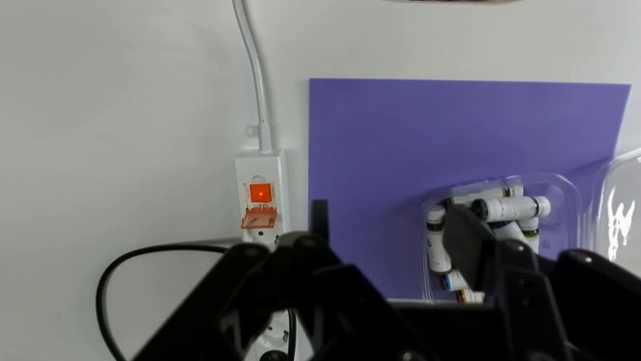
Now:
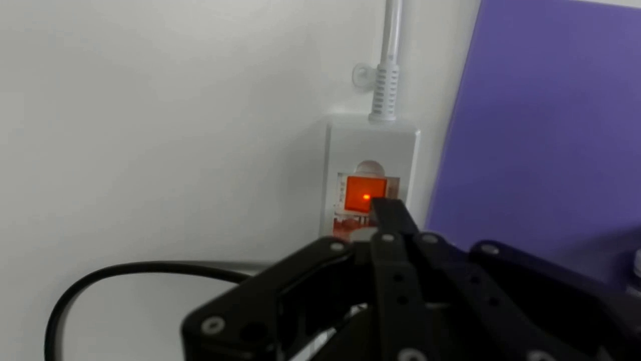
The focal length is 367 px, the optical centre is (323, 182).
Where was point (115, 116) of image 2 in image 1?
[123, 165]
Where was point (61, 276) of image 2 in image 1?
[102, 261]
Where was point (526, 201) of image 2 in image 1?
[356, 185]
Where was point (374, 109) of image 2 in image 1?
[259, 147]
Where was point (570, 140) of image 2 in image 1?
[371, 149]
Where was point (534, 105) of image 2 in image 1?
[348, 134]
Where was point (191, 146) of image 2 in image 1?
[167, 177]
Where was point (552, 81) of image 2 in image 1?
[353, 120]
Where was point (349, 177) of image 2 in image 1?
[250, 184]
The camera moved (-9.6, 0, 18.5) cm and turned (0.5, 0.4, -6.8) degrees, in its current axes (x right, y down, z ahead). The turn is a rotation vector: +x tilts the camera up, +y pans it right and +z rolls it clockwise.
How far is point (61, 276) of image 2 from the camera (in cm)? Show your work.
Match in image 1: (102, 261)
Lens distortion: small
Without the rotation = (102, 261) rotated by (-0.5, -0.4, 6.8) degrees = (90, 238)
Parallax in y = 238 − 276 = -38 px
Pixels from centre = 238 − 182 = 56 px
Depth = (focal length × move down − pixels from centre × move ahead) / parallax = (367 × 0 − 56 × 18.5) / (-38) = (0 − 1036) / (-38) = -1036 / (-38) = 27.3 cm
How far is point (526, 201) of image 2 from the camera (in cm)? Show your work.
Match in image 1: (356, 185)
Lens distortion: small
Without the rotation = (356, 185) rotated by (-0.5, -0.4, 6.8) degrees = (353, 192)
Parallax in x = 353 − 526 = -173 px
Pixels from centre = 353 − 323 = 30 px
Depth = (focal length × move right − pixels from centre × move ahead) / parallax = (367 × (-9.6) − 30 × 18.5) / (-173) = (-3523.2 − 555) / (-173) = -4078.2 / (-173) = 23.6 cm
